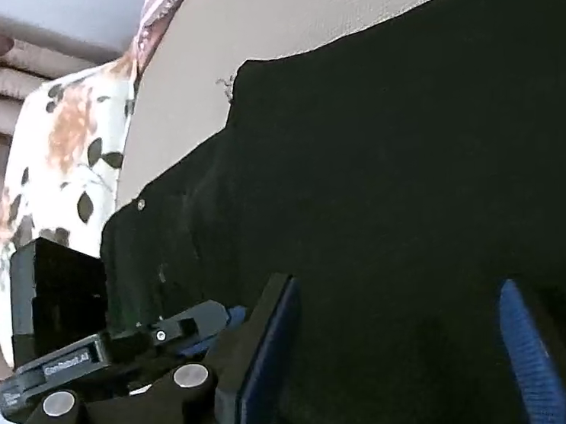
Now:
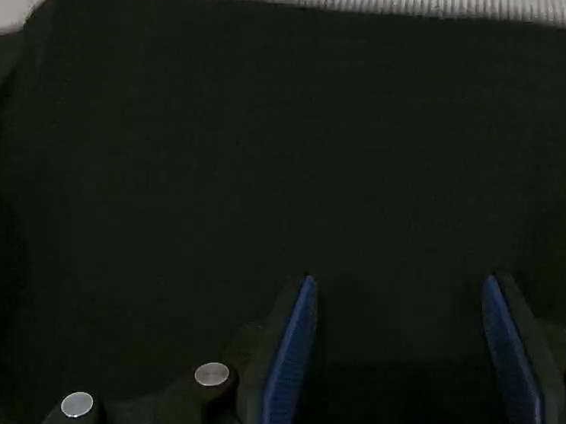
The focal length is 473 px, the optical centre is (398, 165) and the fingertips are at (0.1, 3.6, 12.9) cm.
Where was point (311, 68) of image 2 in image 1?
[459, 51]
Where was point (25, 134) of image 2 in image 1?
[263, 202]
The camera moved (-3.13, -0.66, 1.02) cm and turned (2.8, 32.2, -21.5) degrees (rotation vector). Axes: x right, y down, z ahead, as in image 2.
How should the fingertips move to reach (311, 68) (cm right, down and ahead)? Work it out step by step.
Match in image 1: (459, 51)
Lens distortion: small
With the camera's turn undone = (459, 51) rotated by (-2.8, -32.2, 21.5) degrees = (225, 48)
Disparity in x = 225 - 311 = -86 px
Pixels from centre = 225 - 398 = -173 px
Depth = (focal length * move right - pixels from centre * move ahead) / disparity = (473 * (-3.13) - (-173) * 1.02) / (-86) = (-1480.49 - (-176.46)) / (-86) = -1304.03 / (-86) = 15.2 cm
Right of the camera ≈ -2.9 cm
Down from the camera ≈ -3.2 cm
Offset = (right, down, depth) - fingertips = (-2.9, -3.2, 15.2) - (0.1, 3.6, 12.9) = (-3.0, -6.8, 2.3) cm
Between the fingers? no
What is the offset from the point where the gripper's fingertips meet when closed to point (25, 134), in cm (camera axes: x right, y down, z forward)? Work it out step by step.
Match in image 1: (263, 202)
Lens distortion: too large to triangulate
Estimated depth ≈ 15.8 cm
Right of the camera ≈ -16.3 cm
Down from the camera ≈ -1.4 cm
Offset = (right, down, depth) - fingertips = (-16.3, -1.4, 15.8) - (0.1, 3.6, 12.9) = (-16.4, -5.0, 2.9) cm
Between the fingers? no
